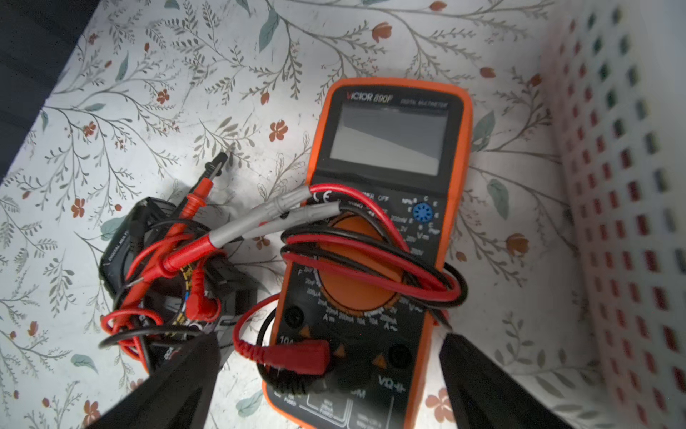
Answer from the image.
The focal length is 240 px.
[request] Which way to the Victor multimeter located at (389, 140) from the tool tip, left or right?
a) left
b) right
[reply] b
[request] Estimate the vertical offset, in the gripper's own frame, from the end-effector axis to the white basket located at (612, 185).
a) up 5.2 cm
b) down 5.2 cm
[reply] a
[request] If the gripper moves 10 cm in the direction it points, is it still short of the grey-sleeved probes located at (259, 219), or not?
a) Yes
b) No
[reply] b
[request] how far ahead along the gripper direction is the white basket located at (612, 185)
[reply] 3.3 cm
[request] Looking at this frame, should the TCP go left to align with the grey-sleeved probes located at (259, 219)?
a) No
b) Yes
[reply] b
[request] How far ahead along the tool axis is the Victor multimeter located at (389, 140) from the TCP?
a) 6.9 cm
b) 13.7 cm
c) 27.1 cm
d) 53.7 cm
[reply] a
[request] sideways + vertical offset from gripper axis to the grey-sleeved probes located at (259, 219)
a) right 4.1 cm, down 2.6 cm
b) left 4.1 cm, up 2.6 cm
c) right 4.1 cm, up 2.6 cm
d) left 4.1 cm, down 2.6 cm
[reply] b
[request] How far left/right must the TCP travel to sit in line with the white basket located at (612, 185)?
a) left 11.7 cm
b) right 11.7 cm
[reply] b
